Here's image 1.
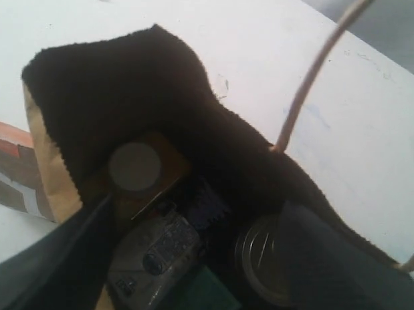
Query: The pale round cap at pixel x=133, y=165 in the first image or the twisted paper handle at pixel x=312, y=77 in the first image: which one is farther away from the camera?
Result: the twisted paper handle
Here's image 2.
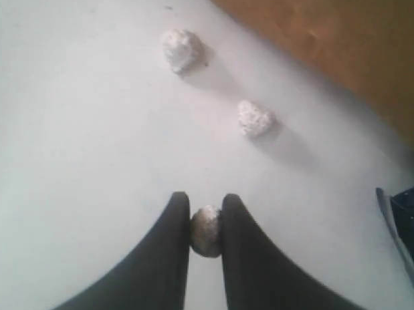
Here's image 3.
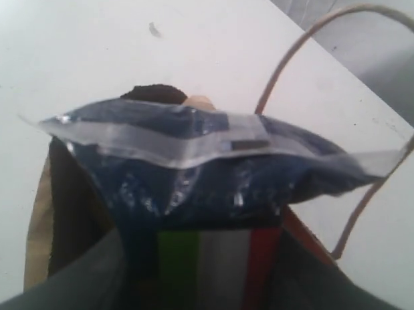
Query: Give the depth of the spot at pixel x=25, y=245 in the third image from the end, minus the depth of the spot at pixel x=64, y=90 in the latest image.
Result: -12.4 cm
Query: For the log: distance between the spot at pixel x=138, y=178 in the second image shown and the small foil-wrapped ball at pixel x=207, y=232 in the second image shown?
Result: about 7.9 cm
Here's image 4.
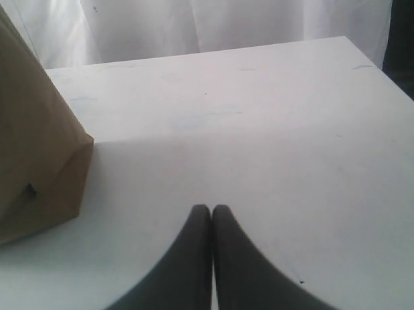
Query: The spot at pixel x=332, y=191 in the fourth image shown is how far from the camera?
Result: about 34.8 cm
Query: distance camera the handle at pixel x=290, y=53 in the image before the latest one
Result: about 52.4 cm
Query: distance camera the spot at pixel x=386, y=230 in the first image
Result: about 42.1 cm
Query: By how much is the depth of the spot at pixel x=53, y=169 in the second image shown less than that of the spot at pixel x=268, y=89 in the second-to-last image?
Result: 32.3 cm
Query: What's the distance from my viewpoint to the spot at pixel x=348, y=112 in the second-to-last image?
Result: about 49.6 cm
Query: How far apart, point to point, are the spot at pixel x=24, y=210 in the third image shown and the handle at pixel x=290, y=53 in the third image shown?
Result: about 44.0 cm
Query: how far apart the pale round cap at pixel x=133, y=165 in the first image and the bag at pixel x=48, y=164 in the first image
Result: about 12.0 cm
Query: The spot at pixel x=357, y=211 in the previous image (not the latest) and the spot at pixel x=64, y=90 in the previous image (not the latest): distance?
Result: about 44.2 cm
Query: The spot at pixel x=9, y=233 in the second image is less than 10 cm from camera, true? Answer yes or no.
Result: no
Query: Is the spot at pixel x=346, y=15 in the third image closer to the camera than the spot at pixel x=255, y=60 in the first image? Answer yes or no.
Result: no
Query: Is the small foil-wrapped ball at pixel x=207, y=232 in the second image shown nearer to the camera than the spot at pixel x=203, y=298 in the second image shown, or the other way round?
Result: the small foil-wrapped ball at pixel x=207, y=232 in the second image shown
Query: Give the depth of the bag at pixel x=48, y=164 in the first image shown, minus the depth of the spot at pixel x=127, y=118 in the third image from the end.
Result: -5.2 cm
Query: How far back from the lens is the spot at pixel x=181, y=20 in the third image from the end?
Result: about 18.6 cm
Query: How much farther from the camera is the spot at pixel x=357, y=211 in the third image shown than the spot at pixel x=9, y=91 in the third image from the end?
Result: 25.9 cm
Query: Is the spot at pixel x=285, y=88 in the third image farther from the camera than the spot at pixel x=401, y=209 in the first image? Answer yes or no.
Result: yes
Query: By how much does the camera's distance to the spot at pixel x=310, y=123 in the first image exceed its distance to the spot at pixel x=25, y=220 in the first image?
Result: about 10.1 cm
